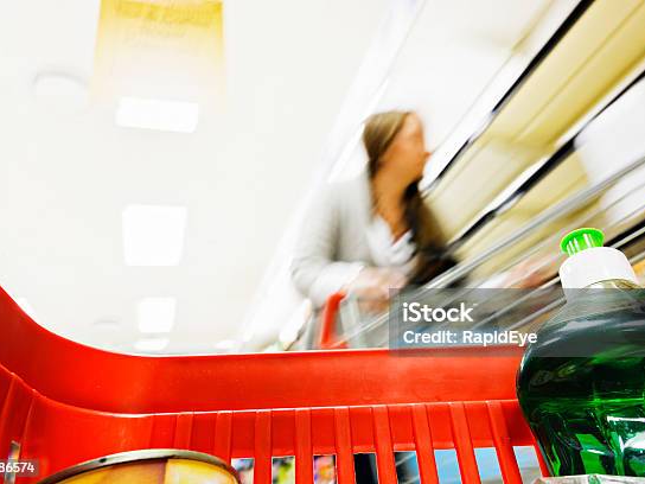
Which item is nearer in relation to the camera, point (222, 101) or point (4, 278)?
point (222, 101)

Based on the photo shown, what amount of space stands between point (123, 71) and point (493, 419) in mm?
1923

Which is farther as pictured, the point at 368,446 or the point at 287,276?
the point at 287,276

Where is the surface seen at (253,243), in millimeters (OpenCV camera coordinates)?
(-568, 14, 4236)

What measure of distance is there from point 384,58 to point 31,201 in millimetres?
2756

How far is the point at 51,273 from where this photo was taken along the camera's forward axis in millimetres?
4654

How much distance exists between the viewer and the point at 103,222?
3.91 metres

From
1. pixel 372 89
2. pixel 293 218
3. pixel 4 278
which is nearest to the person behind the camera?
pixel 372 89

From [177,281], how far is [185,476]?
469cm

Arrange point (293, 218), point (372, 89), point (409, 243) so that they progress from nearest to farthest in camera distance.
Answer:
point (409, 243) < point (372, 89) < point (293, 218)

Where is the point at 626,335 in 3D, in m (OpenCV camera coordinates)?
(0.36, 0.11, 0.61)

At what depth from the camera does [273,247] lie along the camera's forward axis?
431cm

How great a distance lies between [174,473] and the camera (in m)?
0.41

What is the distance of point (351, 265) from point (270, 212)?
2228mm

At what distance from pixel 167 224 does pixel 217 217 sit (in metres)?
0.40

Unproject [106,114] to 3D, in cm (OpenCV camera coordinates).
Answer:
(-124, -73, 297)

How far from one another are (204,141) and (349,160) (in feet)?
3.18

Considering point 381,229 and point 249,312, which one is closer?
point 381,229

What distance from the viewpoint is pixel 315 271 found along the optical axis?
177cm

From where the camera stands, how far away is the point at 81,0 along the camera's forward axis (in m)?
2.30

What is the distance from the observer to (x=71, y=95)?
282 cm

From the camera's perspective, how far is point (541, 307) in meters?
0.92

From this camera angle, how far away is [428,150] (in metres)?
1.91
